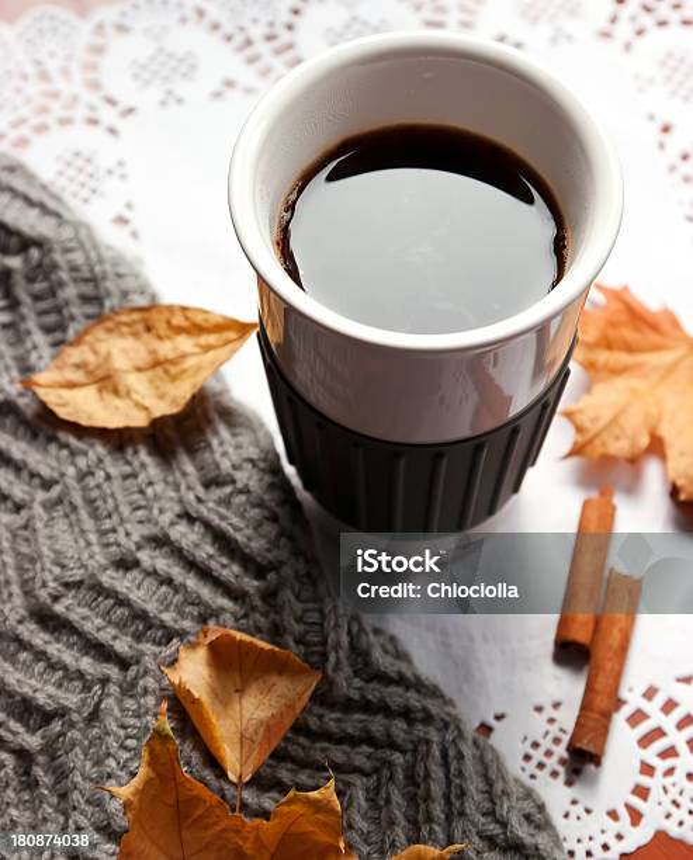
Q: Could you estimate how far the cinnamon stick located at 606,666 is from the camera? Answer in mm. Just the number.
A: 473
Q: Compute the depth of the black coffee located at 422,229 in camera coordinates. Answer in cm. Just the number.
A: 44
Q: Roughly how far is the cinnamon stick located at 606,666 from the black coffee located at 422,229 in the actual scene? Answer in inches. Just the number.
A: 5
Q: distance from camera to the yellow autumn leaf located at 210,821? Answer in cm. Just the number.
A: 43
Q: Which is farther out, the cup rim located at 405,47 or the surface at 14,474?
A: surface at 14,474
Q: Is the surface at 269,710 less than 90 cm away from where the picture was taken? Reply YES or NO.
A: YES
